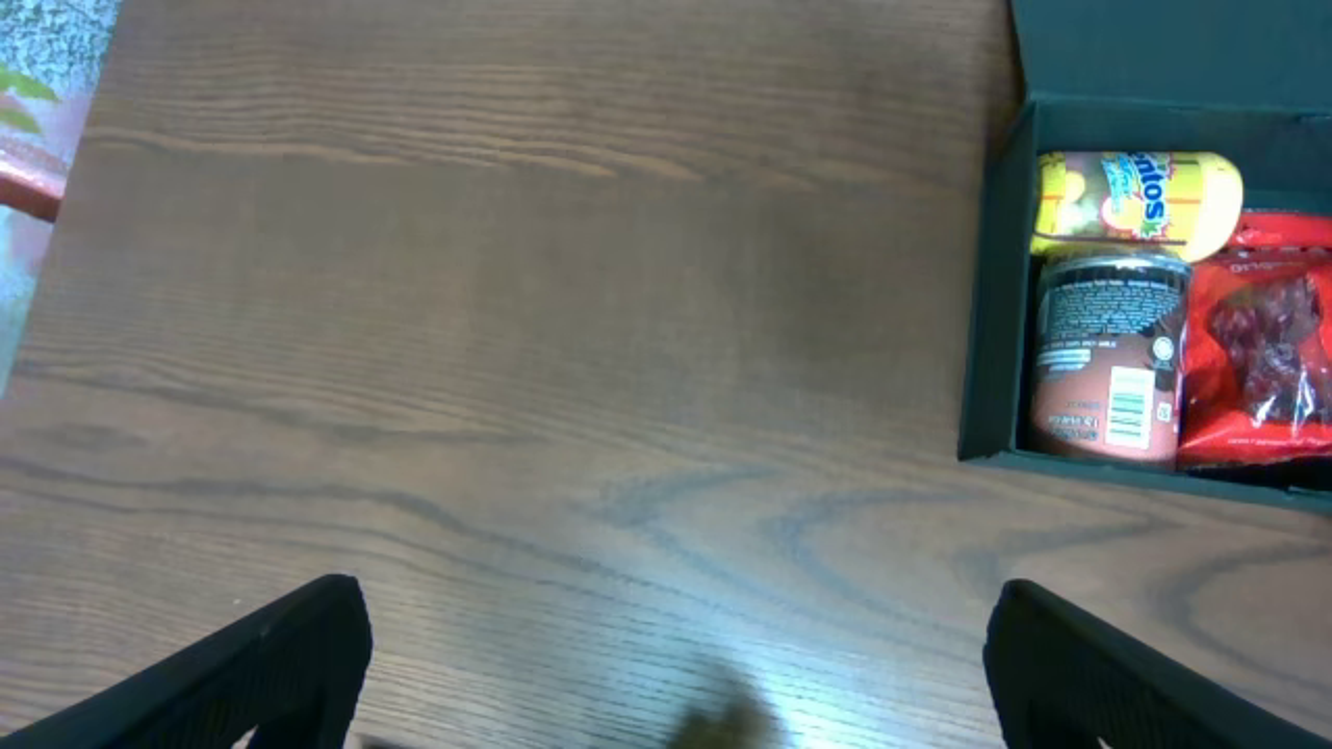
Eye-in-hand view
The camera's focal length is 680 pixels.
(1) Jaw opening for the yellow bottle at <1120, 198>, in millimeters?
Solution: 47 mm
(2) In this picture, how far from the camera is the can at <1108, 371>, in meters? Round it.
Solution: 0.32 m
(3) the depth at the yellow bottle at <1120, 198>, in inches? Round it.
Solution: 13 in
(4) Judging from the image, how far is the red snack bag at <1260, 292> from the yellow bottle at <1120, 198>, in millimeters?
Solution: 84 mm
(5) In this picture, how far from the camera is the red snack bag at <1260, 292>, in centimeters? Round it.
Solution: 34 cm
